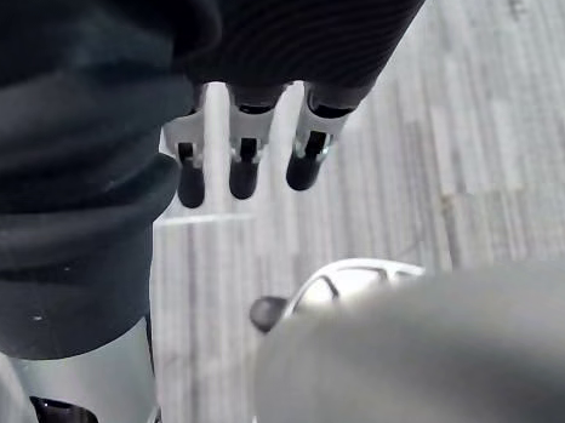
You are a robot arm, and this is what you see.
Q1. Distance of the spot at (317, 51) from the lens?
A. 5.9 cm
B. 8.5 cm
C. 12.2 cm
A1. B.

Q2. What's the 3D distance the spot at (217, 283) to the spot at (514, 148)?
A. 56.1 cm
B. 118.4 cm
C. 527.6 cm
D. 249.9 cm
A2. A.

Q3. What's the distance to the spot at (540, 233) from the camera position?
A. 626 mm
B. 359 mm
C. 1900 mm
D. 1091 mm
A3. A.

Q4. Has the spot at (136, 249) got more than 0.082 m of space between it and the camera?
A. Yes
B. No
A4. B.

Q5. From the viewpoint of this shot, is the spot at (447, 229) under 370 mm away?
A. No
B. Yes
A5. A.

